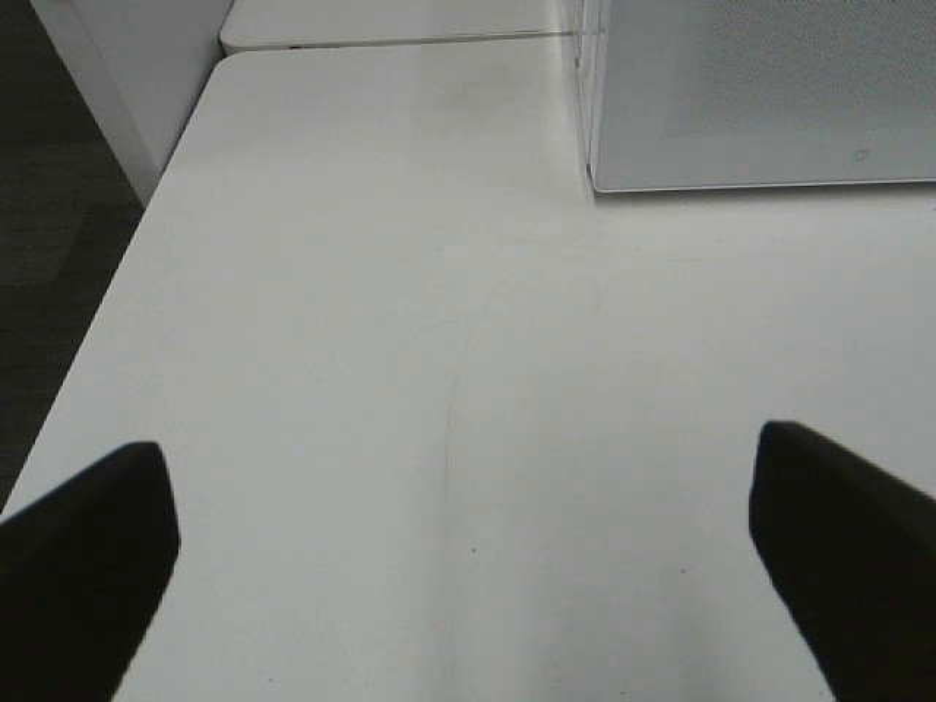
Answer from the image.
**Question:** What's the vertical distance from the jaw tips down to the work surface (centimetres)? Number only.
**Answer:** 25.1

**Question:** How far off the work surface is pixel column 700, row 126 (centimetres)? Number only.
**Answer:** 7.0

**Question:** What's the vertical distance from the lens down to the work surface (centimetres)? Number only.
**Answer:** 36.3

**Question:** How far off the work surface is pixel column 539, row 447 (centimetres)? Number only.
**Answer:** 0.0

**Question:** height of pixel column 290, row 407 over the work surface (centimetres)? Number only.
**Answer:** 0.0

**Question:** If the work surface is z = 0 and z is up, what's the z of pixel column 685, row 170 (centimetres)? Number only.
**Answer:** 3.3

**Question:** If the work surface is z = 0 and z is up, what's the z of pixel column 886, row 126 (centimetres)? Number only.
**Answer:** 6.1

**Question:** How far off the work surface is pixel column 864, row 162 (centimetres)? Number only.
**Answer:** 3.2

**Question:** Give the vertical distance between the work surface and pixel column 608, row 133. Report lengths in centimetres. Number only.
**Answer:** 6.8

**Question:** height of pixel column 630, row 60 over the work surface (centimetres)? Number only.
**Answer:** 12.2

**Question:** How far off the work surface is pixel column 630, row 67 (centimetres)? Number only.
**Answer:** 11.8

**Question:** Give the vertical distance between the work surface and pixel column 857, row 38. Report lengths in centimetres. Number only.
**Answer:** 12.6

